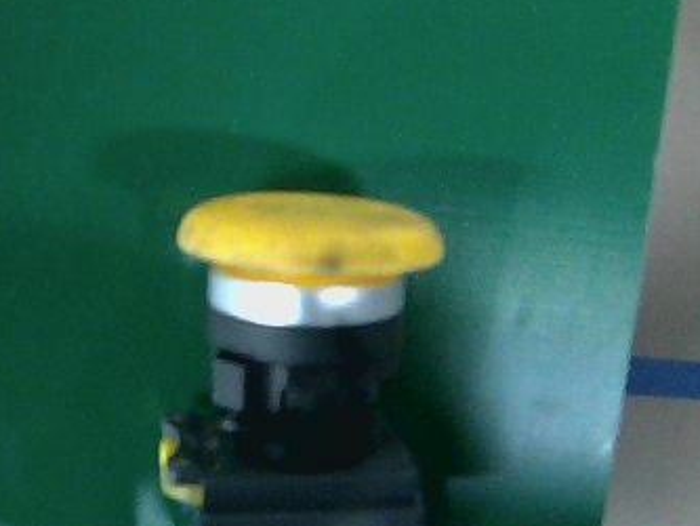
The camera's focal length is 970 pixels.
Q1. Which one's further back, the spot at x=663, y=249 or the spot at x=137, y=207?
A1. The spot at x=663, y=249

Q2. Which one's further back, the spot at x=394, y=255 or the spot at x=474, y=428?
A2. The spot at x=474, y=428

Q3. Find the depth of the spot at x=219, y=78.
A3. 6.0 inches

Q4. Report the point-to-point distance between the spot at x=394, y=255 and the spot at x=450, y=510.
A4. 2.3 inches

